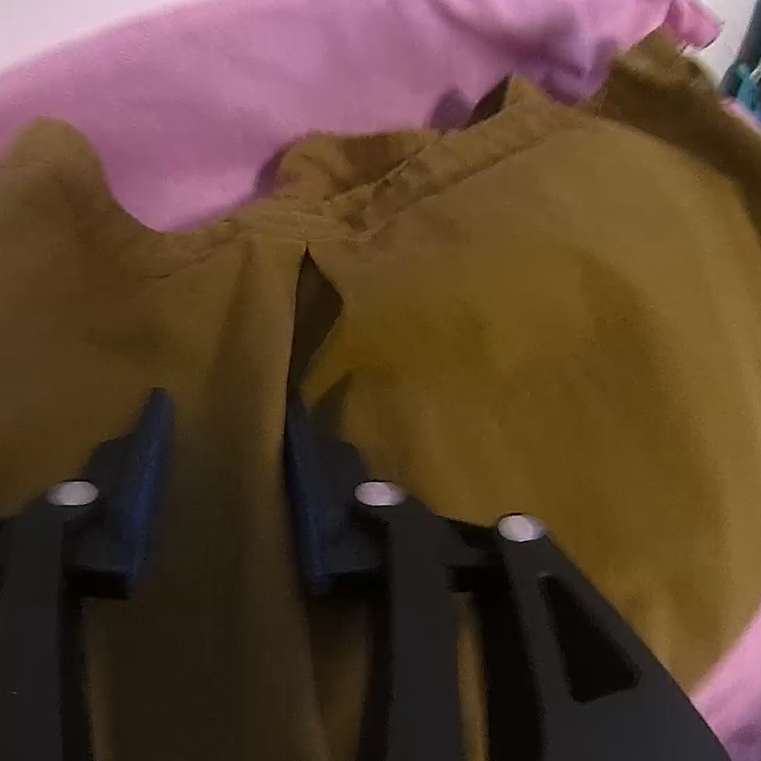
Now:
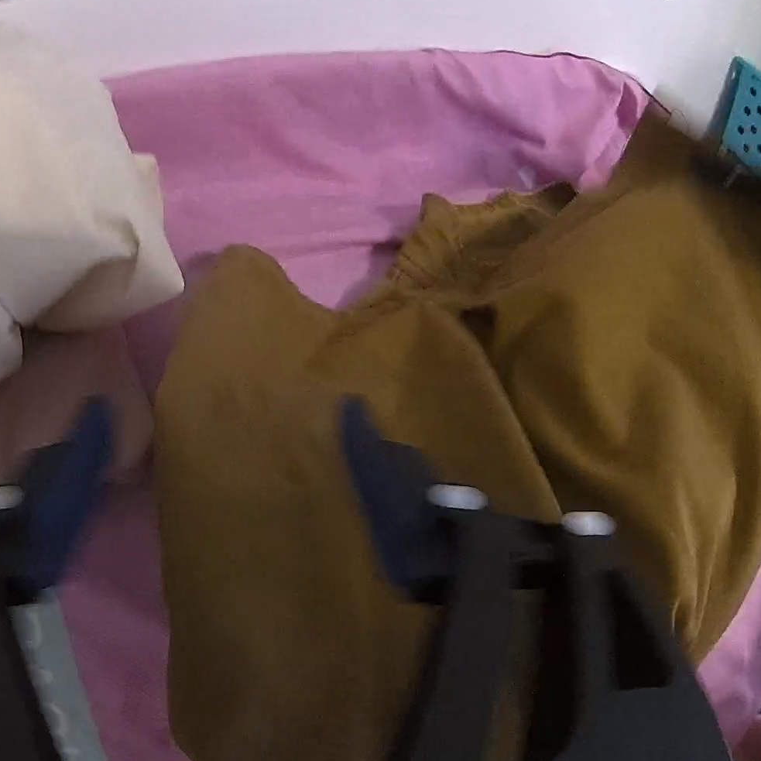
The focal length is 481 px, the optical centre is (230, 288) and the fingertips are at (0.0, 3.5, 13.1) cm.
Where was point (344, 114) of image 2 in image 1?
[306, 68]
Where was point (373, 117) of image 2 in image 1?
[349, 66]
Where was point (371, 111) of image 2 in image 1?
[345, 59]
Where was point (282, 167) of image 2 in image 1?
[225, 163]
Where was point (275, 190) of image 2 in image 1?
[219, 192]
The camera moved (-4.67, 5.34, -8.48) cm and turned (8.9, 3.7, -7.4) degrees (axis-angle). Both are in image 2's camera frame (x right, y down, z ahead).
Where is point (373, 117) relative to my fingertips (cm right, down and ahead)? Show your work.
In image 1: (349, 66)
Lens distortion: significant, but it mostly cancels in the depth
Corrected for the turn = (349, 66) rotated by (-8.9, -3.7, 7.4) degrees = (332, 167)
Disparity in y = 167 - 117 = 50 px
Pixels from centre = 167 - 288 = -121 px
Depth = (focal length * move down - pixels from centre * move ahead) / disparity = (481 * 5.34 - (-121) * (-8.48)) / 50 = (2568.54 - 1026.08) / 50 = 1542.46 / 50 = 30.8 cm
Right of the camera ~ 9.9 cm
Down from the camera ~ -11.8 cm
Offset = (right, down, depth) - fingertips = (9.9, -11.8, 30.8) - (0.0, 3.5, 13.1) = (9.9, -15.3, 17.7) cm
Would closing now pinch that exact spot? no
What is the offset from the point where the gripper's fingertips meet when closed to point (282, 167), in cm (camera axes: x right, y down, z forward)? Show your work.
In image 1: (225, 163)
Lens distortion: small
Corrected for the turn = (225, 163) rotated by (-8.9, -3.7, 7.4) degrees = (205, 238)
Disparity in x = 205 - 282 = -77 px
Pixels from centre = 205 - 230 = -25 px
Depth = (focal length * move right - pixels from centre * move ahead) / disparity = (481 * (-4.67) - (-25) * (-8.48)) / (-77) = (-2246.27 - 212) / (-77) = -2458.27 / (-77) = 31.9 cm
Right of the camera ~ 3.6 cm
Down from the camera ~ -8.2 cm
Offset = (right, down, depth) - fingertips = (3.6, -8.2, 31.9) - (0.0, 3.5, 13.1) = (3.6, -11.7, 18.8) cm
Would closing now pinch that exact spot? no
